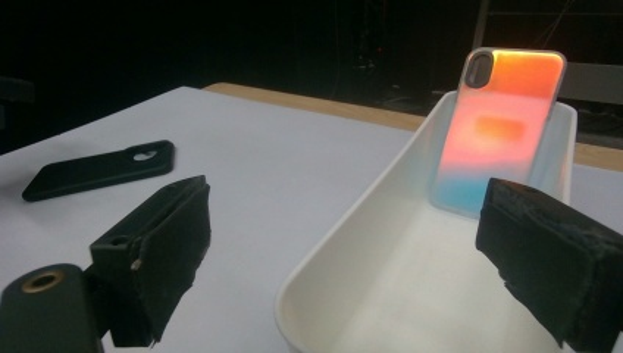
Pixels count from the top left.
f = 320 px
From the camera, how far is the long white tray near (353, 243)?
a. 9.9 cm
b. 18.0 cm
b
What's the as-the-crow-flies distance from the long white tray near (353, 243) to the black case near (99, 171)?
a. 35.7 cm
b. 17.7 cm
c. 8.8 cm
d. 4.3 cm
a
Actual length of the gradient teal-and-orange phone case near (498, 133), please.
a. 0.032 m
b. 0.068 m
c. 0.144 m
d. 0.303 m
c
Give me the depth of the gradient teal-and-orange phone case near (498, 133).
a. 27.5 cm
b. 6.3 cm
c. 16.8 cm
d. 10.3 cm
a
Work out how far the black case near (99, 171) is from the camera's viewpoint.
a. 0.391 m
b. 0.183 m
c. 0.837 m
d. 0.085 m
a
